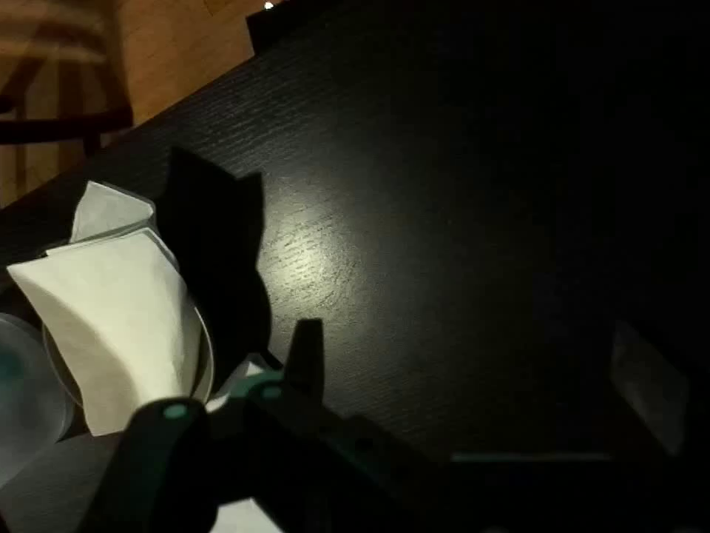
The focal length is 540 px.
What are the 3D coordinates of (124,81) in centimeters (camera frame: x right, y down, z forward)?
(-60.5, -48.8, 145.1)

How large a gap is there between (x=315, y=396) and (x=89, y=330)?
0.392 metres

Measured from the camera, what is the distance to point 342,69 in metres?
0.420

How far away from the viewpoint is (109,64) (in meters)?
1.448

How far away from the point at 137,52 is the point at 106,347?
1.187 meters

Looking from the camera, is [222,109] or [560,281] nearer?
[560,281]

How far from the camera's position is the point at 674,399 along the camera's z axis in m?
0.127

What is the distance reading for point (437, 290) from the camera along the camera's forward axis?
0.438m

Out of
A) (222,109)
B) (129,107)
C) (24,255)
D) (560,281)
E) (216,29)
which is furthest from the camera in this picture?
(129,107)

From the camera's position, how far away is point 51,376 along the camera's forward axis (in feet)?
1.854

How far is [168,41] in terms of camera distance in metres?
1.382

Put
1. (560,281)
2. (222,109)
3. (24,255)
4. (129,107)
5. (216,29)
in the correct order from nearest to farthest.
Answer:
(560,281) < (222,109) < (24,255) < (216,29) < (129,107)

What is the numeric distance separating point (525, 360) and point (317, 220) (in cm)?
20.3

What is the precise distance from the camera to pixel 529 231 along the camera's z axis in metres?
0.406

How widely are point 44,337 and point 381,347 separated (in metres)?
0.332

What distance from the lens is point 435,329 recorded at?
0.446 metres

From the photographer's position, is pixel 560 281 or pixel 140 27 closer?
pixel 560 281

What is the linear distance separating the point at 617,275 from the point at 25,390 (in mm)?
536

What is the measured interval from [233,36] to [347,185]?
1057 mm

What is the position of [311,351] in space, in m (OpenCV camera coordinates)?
(-0.011, 0.021, 0.136)

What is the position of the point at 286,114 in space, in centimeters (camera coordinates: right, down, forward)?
(-5.5, -12.3, 44.1)

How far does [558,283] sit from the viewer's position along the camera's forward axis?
0.409m
